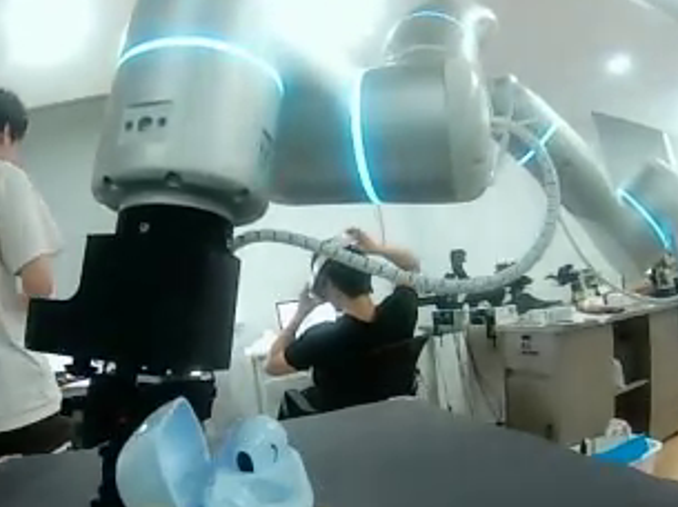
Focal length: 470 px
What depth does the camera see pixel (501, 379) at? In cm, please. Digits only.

194.1

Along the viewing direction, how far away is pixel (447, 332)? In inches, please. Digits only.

92.1

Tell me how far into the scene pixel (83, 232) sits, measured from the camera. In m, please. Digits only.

2.470

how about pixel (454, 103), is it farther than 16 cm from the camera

yes

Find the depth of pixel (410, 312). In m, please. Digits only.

1.664

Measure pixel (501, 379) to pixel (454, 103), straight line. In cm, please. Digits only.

189.7

